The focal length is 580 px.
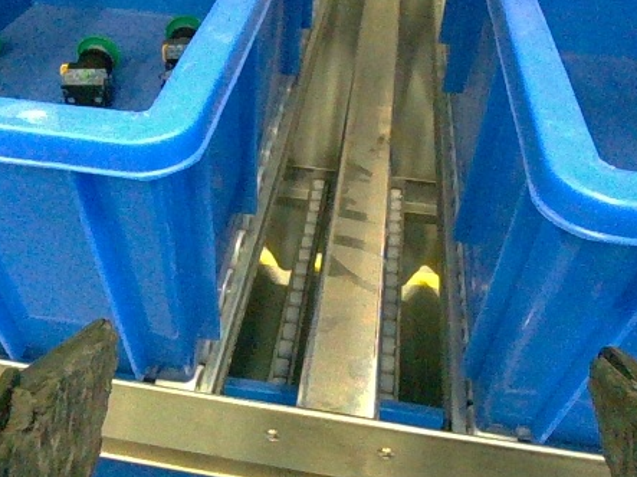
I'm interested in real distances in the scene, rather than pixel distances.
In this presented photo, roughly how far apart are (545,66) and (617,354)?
5.78 inches

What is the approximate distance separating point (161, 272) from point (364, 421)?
118 millimetres

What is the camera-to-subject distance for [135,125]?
172mm

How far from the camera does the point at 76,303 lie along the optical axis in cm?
25.2

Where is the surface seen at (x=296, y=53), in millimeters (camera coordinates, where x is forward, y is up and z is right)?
(460, 149, -18)

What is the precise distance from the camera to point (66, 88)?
463 mm

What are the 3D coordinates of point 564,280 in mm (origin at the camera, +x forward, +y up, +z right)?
(195, -14, 82)

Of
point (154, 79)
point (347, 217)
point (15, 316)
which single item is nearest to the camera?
point (15, 316)

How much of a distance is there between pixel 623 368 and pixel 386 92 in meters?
0.42

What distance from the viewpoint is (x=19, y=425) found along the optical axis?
0.237ft

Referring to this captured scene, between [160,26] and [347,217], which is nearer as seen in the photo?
[347,217]

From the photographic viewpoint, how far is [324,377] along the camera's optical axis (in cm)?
29.0

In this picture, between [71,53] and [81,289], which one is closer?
[81,289]

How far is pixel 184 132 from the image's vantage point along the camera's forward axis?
0.17 meters

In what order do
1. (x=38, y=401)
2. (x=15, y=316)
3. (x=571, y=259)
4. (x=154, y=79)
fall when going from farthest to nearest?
1. (x=154, y=79)
2. (x=15, y=316)
3. (x=571, y=259)
4. (x=38, y=401)

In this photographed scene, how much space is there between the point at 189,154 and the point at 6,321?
14.6cm

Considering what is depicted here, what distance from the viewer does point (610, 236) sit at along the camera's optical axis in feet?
0.54

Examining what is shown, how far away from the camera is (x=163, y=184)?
189mm

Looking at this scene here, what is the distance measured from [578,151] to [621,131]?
369 mm

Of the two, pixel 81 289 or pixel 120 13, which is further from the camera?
pixel 120 13

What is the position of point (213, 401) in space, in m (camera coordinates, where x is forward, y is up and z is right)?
(0.278, -0.079, -0.051)

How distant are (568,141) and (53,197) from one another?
0.562 feet

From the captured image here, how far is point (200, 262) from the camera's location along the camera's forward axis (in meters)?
0.25
